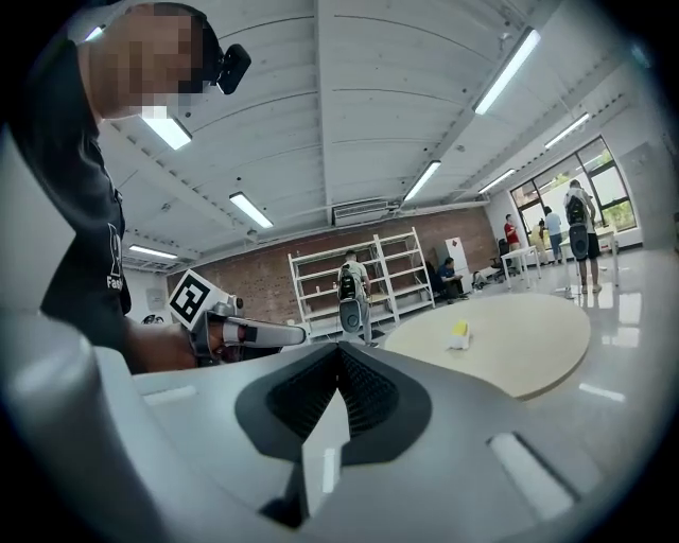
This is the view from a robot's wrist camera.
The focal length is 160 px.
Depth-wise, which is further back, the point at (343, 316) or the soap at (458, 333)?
I think the point at (343, 316).
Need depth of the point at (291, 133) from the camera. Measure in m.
About 1.526 metres.
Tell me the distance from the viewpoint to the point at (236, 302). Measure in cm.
About 22.2 centimetres from the camera.
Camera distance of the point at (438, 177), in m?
About 3.133 metres.
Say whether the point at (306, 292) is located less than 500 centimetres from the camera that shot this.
yes
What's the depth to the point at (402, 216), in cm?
About 428.3 centimetres from the camera.
